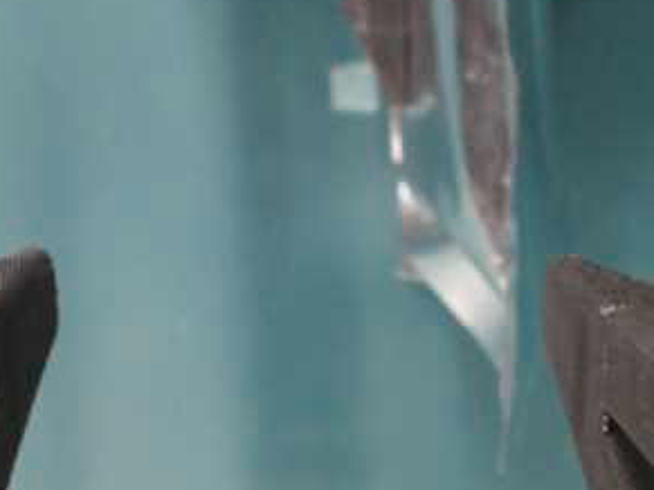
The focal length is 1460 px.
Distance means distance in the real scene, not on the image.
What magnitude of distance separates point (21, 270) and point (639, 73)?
295mm

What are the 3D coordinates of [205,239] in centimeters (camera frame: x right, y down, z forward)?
(-3.4, -0.2, 40.5)

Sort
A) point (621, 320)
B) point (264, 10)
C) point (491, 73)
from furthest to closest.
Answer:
point (264, 10)
point (491, 73)
point (621, 320)

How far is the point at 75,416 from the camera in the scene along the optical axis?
0.41 meters

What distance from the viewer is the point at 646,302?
130 mm

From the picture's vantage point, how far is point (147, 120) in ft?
1.31

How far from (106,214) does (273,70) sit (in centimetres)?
6.1

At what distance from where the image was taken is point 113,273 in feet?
1.33

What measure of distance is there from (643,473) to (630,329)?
1.5 centimetres

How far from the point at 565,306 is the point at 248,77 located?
266 mm

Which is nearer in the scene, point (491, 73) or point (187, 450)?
point (491, 73)

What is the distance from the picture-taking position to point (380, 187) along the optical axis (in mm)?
407

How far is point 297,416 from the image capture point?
413 millimetres

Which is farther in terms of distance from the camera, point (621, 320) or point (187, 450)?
point (187, 450)

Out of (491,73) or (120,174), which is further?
(120,174)

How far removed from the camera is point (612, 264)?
0.41 meters

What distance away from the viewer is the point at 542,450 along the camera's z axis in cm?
41.9

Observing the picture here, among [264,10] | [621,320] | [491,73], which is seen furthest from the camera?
[264,10]

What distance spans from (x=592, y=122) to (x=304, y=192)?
83 millimetres

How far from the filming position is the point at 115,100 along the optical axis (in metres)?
0.40

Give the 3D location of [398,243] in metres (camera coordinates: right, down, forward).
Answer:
(0.020, 0.000, 0.410)

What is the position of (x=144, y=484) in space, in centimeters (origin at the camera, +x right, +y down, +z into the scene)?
(-5.1, 6.7, 41.2)

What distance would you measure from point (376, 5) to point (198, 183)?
0.325ft
